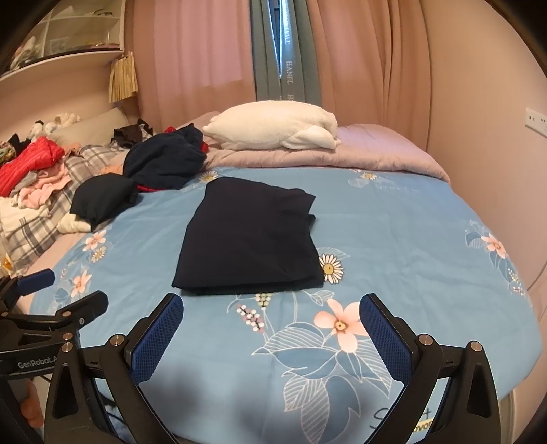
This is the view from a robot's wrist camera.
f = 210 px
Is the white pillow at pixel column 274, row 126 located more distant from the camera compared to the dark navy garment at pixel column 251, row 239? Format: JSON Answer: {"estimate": true}
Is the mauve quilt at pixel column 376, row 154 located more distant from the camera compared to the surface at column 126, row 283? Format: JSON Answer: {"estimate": true}
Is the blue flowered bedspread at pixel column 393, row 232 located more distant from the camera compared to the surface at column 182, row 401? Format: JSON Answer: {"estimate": true}
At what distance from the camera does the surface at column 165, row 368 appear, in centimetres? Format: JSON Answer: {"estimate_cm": 22.8}
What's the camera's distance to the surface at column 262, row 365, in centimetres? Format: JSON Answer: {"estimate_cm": 23.4}
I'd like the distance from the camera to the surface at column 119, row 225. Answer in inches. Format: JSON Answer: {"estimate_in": 21.1}
